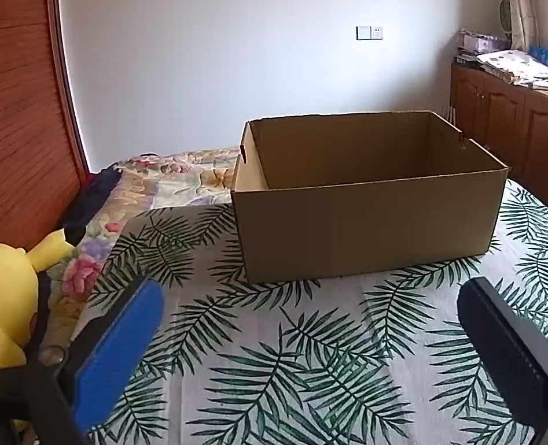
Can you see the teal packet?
no
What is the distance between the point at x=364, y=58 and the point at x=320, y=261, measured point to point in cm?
Estimated: 193.0 cm.
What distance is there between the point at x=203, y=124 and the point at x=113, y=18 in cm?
Best guess: 89.4 cm.
